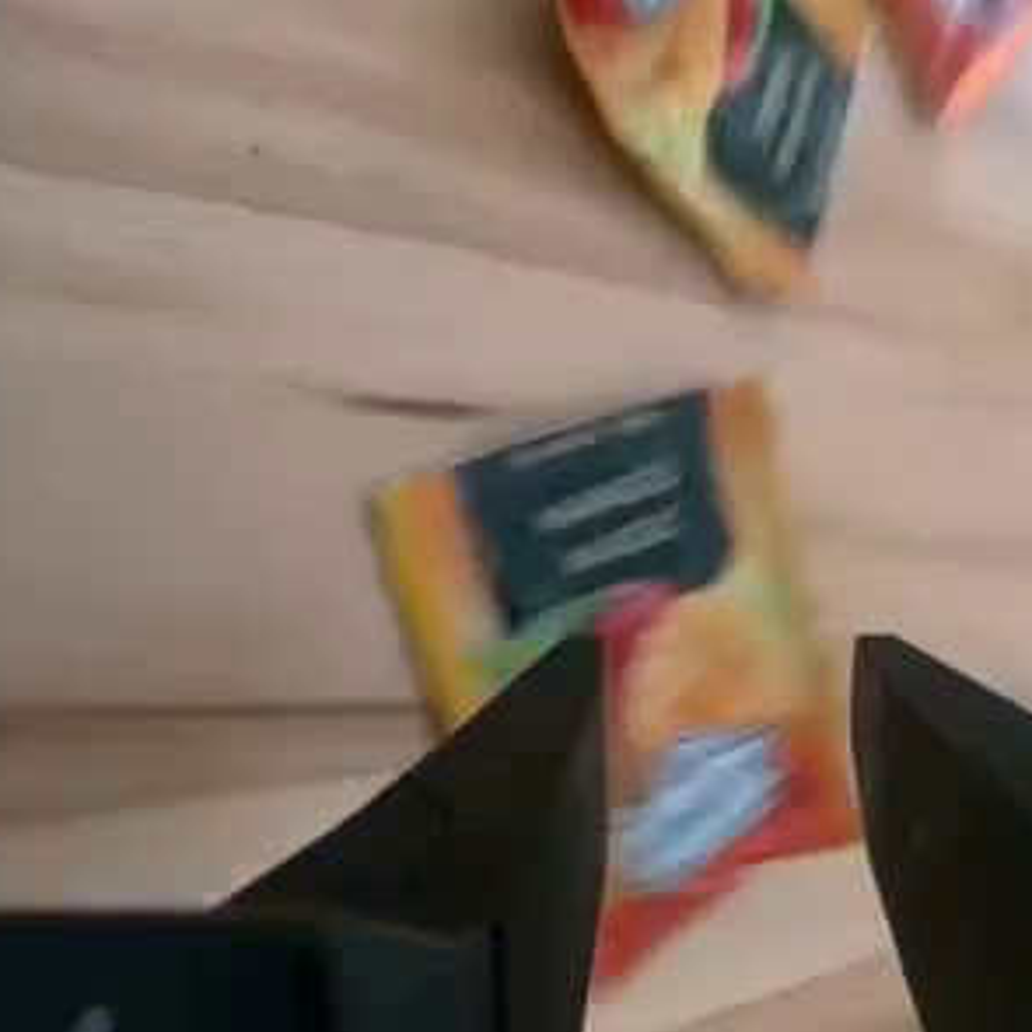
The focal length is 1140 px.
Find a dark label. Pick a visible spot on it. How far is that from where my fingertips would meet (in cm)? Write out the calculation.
Where the fingertips would meet: pixel (736, 695), depth ≈ 11.0 cm
Dark label: pixel (596, 509), depth ≈ 16.1 cm
Ahead = object depth - fingertip depth = 16.1 - 11.0 = 5.1 cm
Right of the fingertips ≈ -1.5 cm
Down from the fingertips ≈ -1.7 cm
Straight-line distance = √(ahead² + right² + down²) = √(5.1² + (-1.5)² + (-1.7)²) = 5.6 cm
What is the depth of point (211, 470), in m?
0.131
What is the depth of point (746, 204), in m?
0.186
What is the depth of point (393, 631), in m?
0.145
